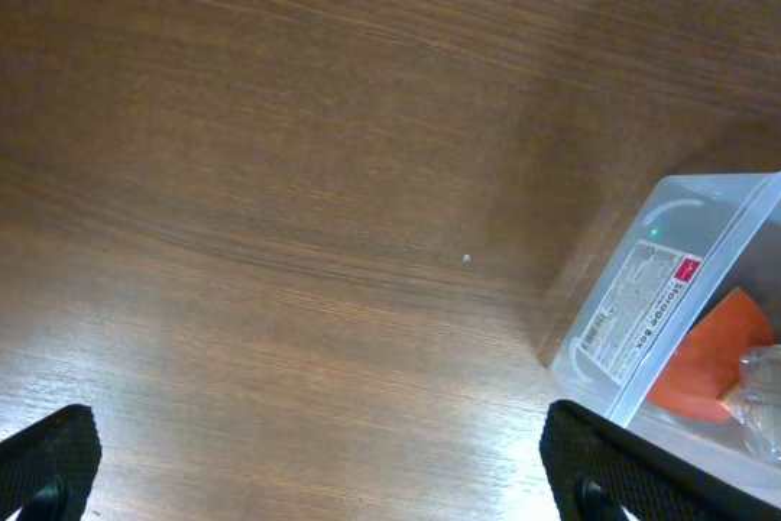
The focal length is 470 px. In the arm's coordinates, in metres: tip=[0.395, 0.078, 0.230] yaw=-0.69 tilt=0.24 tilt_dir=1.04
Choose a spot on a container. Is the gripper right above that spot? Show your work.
Container: pixel (703, 243)
Where the gripper would land: (336, 236)
Offset right in the image: about 0.194 m
Offset up in the image: about 0.013 m
Image right, in the arm's axes = (cos(yaw), sin(yaw)) = (cos(-0.69), sin(-0.69)) = (0.771, -0.637)
Image up, in the arm's axes = (-sin(yaw), cos(yaw)) = (0.637, 0.771)
Move = offset right * image right + offset up * image up = 0.194 * (0.771, -0.637) + 0.013 * (0.637, 0.771) = (0.158, -0.114) m
Goal = tip + move = (0.395, 0.078) + (0.158, -0.114) = (0.553, -0.036) m
Length of the move = sqrt(0.158^2 + (-0.114)^2) = 0.195 m
Lined up (within 0.02 m)? 0.195 >= 0.02, so no
